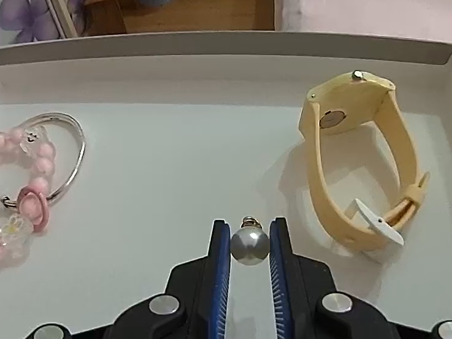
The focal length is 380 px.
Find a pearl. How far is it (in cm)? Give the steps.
Position in the image: (249, 243)
Opposite edges: (238, 262), (261, 228)
Size in the image = √((261 - 238)² + (262 - 228)²) = 41 px
Real size ≈ 1.4 cm
Depth = focal length × real size / size in the image = 380 × 1.4 / 41 = 13.0 cm
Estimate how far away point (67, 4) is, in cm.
140.1
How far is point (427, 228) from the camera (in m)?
0.153
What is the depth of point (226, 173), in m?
0.183
